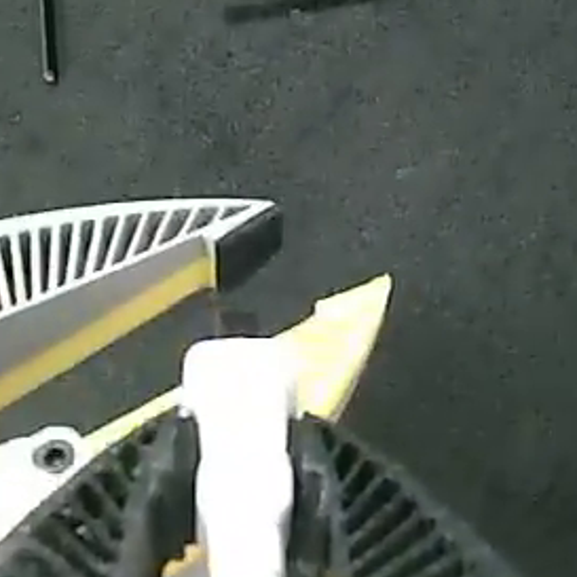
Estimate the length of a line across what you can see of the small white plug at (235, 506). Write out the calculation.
Physical size ≈ 1.2 cm
Edges: (195, 506), (292, 506)
Apparent size = 292 - 195 = 97 px
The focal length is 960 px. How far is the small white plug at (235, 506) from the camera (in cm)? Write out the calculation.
Distance = focal length * physical size / apparent size = 960 * 1.2 / 97 = 11.9 cm
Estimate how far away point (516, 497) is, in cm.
23.8
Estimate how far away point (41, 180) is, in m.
0.28
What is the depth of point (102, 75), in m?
0.29
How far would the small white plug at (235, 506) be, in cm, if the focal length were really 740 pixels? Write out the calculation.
Distance = focal length * physical size / apparent size = 740 * 1.2 / 97 = 9.2 cm
